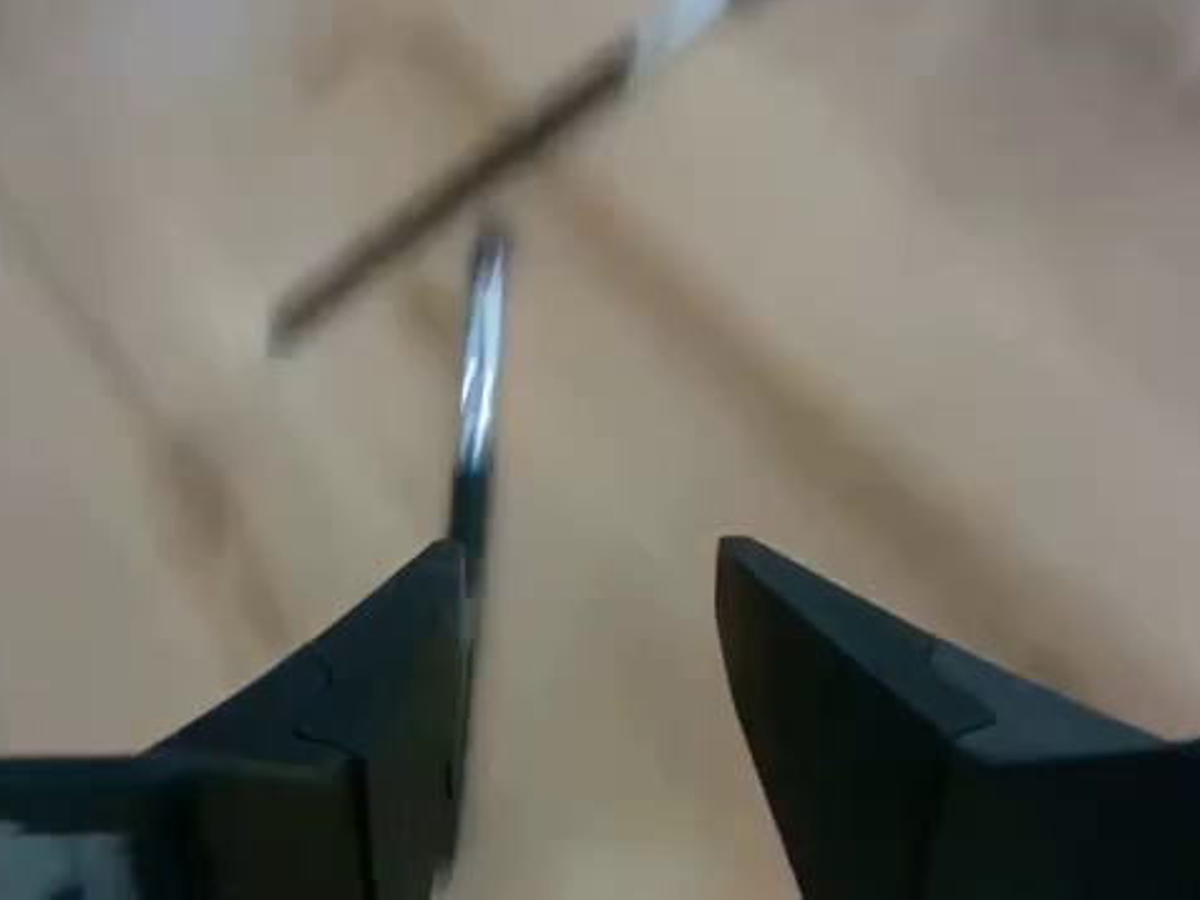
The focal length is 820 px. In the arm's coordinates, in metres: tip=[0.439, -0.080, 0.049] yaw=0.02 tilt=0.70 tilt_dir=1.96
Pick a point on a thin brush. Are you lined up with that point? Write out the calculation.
Thin brush: pixel (476, 373)
Spot straight below the gripper: (663, 612)
Error right in the picture ≈ -0.039 m
Error up in the picture ≈ 0.052 m
Picture right, in the arm's axes = (cos(yaw), sin(yaw)) = (cos(0.02), sin(0.02)) = (1.000, 0.020)
Picture up, in the arm's axes = (-sin(yaw), cos(yaw)) = (-0.020, 1.000)
Move = error right × picture right + error up × picture up = -0.039 × (1.000, 0.020) + 0.052 × (-0.020, 1.000) = (-0.040, 0.051) m
Target = tip + move = (0.439, -0.080) + (-0.040, 0.051) = (0.399, -0.029) m
Distance to move = √((-0.040)² + 0.051²) = 0.065 m
Lined up (within 0.02 m)? 0.065 ≥ 0.02, so no
